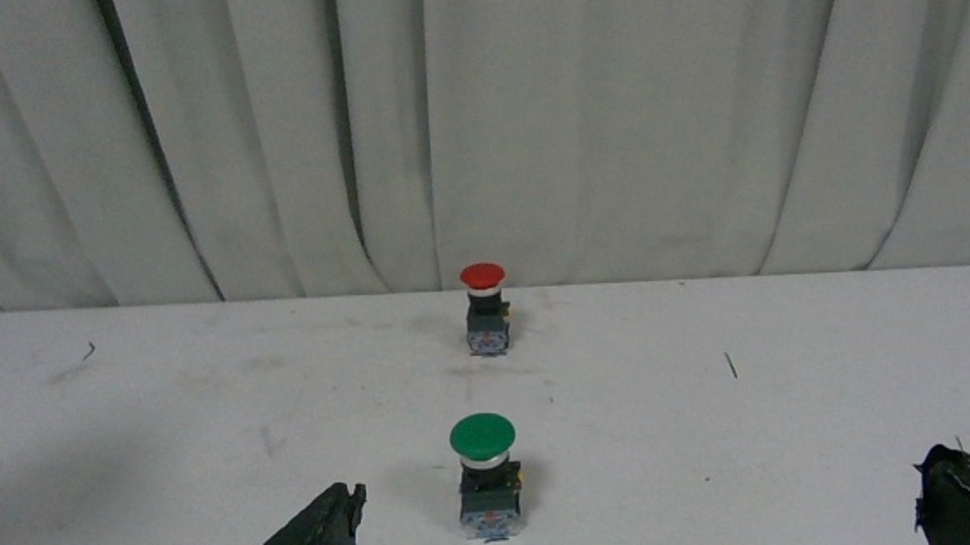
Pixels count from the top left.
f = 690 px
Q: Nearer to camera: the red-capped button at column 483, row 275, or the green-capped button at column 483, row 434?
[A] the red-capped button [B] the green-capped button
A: [B] the green-capped button
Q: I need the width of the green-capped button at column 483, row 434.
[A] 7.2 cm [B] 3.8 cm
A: [B] 3.8 cm
